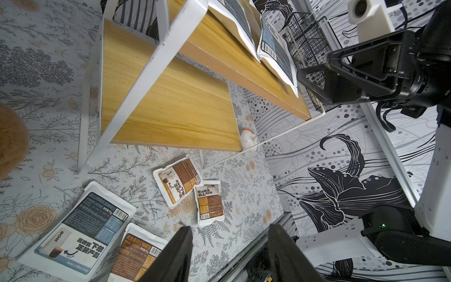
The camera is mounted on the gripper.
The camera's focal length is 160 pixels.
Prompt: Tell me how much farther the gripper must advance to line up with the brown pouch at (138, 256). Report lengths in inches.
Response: 4.3

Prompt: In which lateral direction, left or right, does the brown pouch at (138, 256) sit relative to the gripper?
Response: left

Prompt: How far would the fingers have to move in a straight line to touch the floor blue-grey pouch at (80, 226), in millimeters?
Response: 317

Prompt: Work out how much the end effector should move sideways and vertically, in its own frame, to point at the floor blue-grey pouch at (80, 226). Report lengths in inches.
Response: 9.9 left; 6.1 down

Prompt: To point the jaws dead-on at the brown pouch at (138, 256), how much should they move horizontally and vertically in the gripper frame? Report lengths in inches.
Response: 6.5 left; 8.7 down

